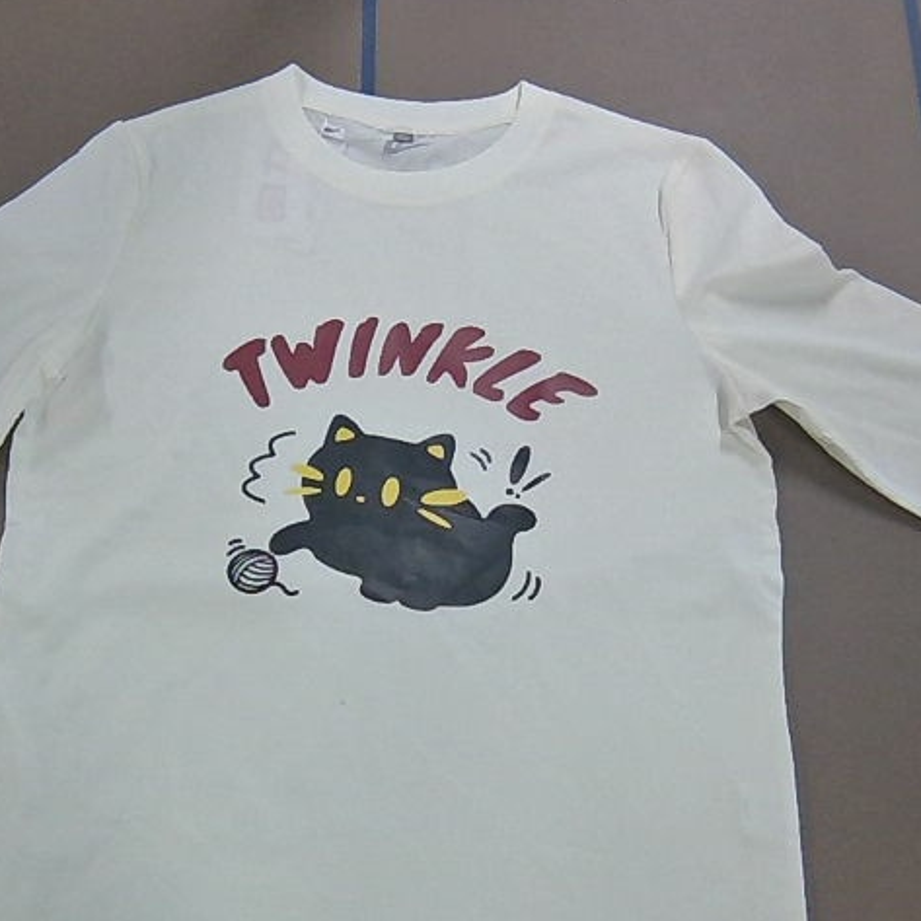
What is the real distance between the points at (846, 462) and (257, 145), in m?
0.458
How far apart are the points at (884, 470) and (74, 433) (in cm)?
52.4
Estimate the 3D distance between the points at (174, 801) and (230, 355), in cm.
29.6
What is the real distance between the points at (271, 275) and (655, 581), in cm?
33.2
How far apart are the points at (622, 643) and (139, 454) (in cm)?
33.0
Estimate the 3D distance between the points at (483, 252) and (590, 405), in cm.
13.4
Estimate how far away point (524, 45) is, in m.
1.001
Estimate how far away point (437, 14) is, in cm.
101.6
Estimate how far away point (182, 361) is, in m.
0.902
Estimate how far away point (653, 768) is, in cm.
80.9
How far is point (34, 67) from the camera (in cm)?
98.5
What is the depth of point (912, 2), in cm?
102.0
